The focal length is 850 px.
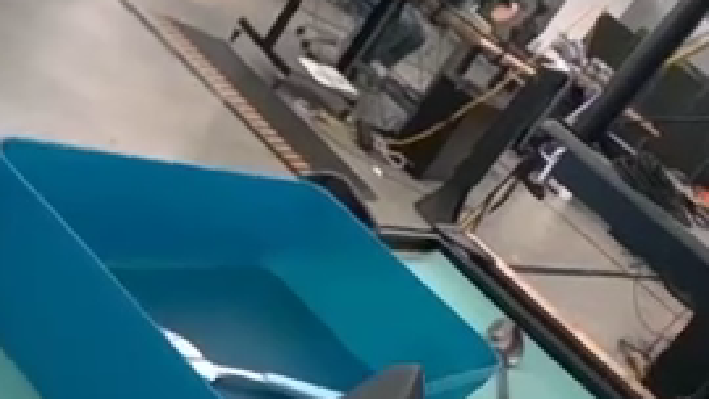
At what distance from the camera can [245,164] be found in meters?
3.38

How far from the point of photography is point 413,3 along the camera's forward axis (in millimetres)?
4409

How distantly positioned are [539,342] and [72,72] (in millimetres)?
2732

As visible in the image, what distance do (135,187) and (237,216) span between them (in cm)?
8.9

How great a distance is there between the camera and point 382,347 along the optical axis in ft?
1.86

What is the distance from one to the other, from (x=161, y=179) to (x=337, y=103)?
4.19 m

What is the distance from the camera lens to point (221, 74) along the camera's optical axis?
420.4cm

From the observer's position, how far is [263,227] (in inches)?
22.97

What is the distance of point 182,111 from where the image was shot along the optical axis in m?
3.52

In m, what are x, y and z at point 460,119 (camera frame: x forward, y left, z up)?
(4.453, -0.563, 0.417)

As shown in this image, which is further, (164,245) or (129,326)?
(164,245)

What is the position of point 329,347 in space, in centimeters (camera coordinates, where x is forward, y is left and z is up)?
(55.7, 1.4, -9.6)

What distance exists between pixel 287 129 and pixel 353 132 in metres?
0.70

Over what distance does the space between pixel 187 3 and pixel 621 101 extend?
12.986 ft

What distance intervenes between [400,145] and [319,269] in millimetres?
4017

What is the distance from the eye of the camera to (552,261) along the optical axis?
11.990 feet

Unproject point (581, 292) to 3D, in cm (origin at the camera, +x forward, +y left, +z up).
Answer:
(345.4, -94.9, -38.9)

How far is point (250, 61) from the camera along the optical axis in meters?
4.65

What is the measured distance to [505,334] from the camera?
0.74 metres
